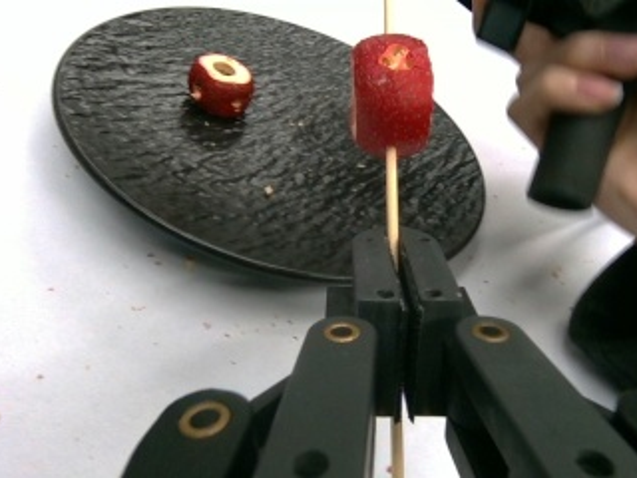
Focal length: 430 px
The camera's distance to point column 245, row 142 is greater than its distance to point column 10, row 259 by 63 millimeters.
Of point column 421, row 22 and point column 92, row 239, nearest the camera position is point column 92, row 239.
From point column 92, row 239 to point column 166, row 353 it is 53 millimeters.
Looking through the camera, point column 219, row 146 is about 202 millimeters away.
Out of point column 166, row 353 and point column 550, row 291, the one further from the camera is point column 550, row 291.
